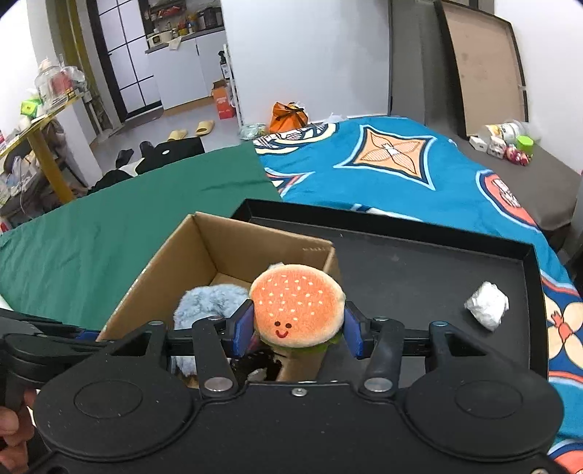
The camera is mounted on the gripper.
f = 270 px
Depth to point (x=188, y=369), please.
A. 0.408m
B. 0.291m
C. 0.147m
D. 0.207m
D
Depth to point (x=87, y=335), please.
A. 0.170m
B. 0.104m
A
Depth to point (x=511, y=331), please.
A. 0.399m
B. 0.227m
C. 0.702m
B
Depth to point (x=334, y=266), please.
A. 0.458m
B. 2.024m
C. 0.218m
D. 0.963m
C
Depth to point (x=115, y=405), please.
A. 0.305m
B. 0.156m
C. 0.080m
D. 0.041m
D
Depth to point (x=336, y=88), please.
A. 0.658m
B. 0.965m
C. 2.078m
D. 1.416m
D
